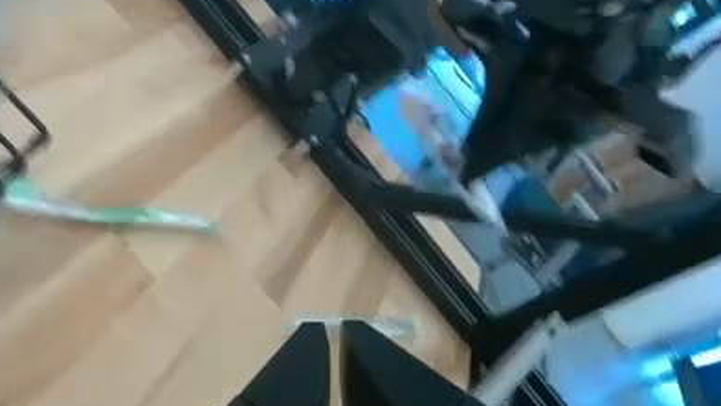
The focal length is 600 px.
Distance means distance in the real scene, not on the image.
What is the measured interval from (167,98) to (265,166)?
0.11m

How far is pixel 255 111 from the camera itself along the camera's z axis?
61.0cm

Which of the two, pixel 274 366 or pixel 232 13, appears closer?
pixel 274 366

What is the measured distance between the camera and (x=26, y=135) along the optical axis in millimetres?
361

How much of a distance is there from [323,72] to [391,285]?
232 millimetres

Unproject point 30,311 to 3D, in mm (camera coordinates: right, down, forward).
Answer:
(-179, 59, 300)

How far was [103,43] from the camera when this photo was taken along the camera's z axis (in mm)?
475

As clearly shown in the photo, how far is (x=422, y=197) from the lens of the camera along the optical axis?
0.65m

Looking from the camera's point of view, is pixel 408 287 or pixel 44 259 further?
pixel 408 287

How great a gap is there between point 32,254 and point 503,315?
1.688 feet

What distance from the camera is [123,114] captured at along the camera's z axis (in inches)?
17.56

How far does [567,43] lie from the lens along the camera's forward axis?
0.35 meters

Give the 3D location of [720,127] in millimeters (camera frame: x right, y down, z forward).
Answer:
(2156, -448, 3910)

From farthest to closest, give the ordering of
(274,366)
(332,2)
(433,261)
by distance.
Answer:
(433,261) > (332,2) > (274,366)

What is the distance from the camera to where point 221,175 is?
1.655 ft

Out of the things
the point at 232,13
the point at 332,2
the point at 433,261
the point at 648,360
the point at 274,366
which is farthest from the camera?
the point at 648,360

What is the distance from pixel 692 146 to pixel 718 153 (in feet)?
13.64

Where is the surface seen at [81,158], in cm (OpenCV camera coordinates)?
(-19.0, -3.1, 38.7)

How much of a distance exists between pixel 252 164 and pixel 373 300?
0.18 m

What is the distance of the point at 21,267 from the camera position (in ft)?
1.02

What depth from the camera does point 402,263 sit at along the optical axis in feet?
2.23

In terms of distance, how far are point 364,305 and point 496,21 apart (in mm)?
291

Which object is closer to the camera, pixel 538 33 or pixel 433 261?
pixel 538 33
